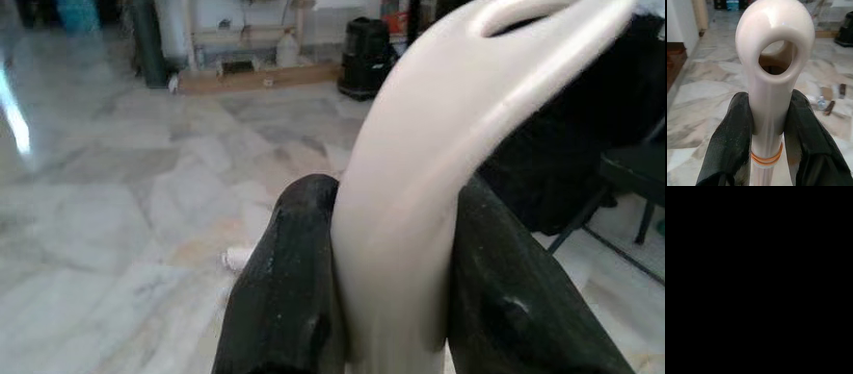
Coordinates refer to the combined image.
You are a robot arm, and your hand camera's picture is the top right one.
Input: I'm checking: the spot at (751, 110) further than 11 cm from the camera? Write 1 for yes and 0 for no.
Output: 0
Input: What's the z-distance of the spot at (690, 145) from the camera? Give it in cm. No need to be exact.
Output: Estimated at 93 cm.
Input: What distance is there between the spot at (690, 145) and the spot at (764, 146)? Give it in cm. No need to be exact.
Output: That's roughly 98 cm.
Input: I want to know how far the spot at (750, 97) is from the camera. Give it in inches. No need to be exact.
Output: 3 in.
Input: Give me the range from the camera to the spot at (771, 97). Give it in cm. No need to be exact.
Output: That's 7 cm.
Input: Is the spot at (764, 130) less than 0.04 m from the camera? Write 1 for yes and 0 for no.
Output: 0
